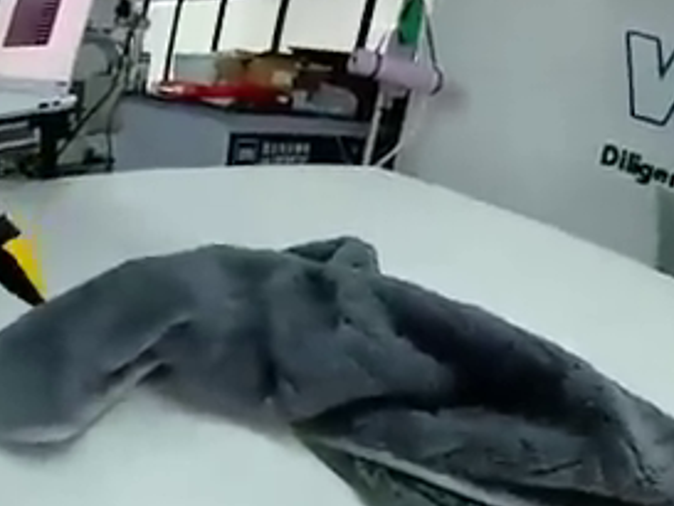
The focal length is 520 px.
### The spot at pixel x=257, y=418 — depth? Roughly is fine. Tell me briefly.
0.3 m or so.

### Where along the depth axis is the spot at pixel x=643, y=208, counting from the camera? Roughly is fine. Tell me briefly.
2.2 m.

### Order the spot at pixel x=554, y=67 and the spot at pixel x=132, y=161 by distance to the camera: which is closest? Answer in a sentence.
The spot at pixel x=554, y=67 is nearer the lens.

### Farther one, the spot at pixel x=183, y=450 or the spot at pixel x=425, y=124? Answer in a sentence.
The more distant is the spot at pixel x=425, y=124.

### For the log: distance between the spot at pixel x=183, y=450 and the spot at pixel x=554, y=67? Roughly is fine. Answer in a sentence.
It comes to 2.7 m.

### Camera-to-spot at pixel x=369, y=107 range? Roughly is fine. Answer in a sentence.
The spot at pixel x=369, y=107 sits about 2.7 m away.

